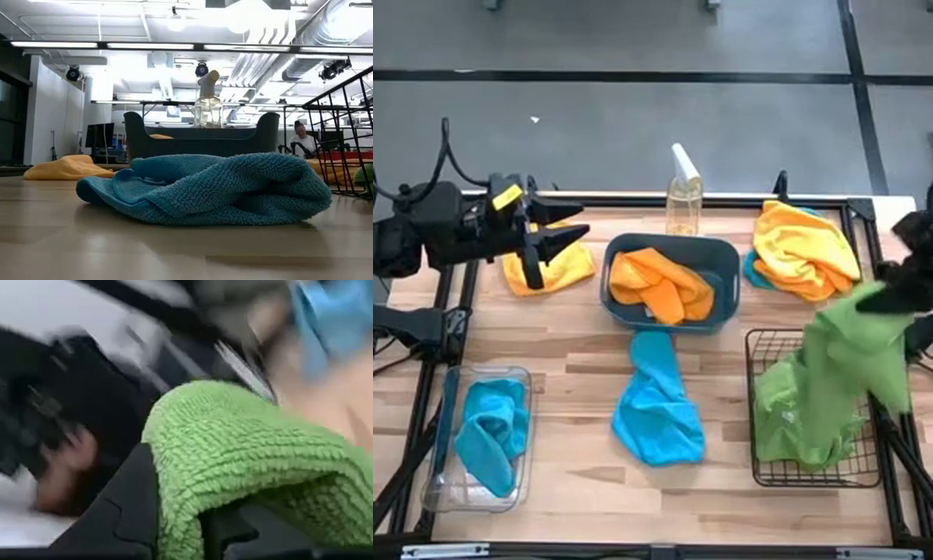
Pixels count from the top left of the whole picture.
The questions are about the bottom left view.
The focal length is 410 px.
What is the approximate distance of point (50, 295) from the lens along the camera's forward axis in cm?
289.0

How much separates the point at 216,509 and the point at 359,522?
4.3 cm

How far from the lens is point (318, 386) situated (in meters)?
0.766

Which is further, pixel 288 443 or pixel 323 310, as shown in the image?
pixel 323 310

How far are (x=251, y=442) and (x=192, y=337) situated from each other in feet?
2.599

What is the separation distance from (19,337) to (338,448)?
2.960 m

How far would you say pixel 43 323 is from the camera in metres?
2.956

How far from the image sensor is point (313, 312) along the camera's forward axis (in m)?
0.708

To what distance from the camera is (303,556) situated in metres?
0.042

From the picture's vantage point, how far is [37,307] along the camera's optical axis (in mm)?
2898

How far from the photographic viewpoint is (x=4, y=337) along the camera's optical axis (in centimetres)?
264.3

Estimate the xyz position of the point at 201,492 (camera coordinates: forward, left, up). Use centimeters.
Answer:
(7.8, -0.2, -1.3)

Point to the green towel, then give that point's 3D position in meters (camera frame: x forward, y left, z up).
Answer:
(183, 495), at (0.079, 0.001, -0.014)

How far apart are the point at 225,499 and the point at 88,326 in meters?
3.148

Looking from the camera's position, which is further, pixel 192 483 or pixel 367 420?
pixel 367 420

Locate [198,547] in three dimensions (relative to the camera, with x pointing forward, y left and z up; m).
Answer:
(0.074, -0.002, -0.022)

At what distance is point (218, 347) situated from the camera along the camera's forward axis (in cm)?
88.2
